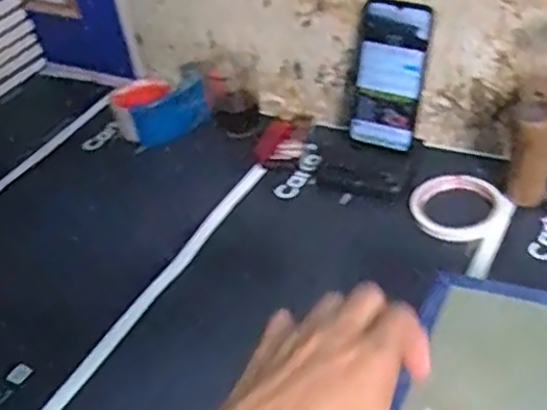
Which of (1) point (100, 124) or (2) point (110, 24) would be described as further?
(2) point (110, 24)

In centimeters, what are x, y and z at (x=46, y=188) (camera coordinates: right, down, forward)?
(-29.2, -2.1, 93.7)

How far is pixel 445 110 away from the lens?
867 mm

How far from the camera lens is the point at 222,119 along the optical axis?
3.157 ft

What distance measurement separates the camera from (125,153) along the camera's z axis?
0.97 meters

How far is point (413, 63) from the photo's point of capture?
2.638ft

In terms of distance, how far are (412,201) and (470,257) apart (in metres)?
0.10

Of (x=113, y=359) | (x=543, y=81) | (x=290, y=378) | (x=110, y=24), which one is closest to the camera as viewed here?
(x=290, y=378)

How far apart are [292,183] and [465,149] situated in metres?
0.22

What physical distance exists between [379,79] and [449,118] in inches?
4.44

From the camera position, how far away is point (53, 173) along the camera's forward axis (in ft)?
3.17

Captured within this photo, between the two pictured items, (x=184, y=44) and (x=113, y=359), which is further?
(x=184, y=44)

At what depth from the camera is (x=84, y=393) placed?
0.65m

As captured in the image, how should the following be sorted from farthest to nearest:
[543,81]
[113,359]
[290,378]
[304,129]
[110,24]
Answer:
[110,24] → [304,129] → [543,81] → [113,359] → [290,378]

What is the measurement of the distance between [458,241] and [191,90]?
0.45 metres

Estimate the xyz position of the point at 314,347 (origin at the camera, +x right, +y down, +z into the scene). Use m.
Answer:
(0.020, 0.069, 0.342)

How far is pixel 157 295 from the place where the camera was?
738 mm

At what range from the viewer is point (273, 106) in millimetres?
1019

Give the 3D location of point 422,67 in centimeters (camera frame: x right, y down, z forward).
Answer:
(17.2, -16.0, 80.5)

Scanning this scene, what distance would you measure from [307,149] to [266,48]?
169 mm

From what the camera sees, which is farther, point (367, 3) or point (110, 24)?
point (110, 24)

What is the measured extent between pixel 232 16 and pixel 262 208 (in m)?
0.31

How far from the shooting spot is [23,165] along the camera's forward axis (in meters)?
0.98
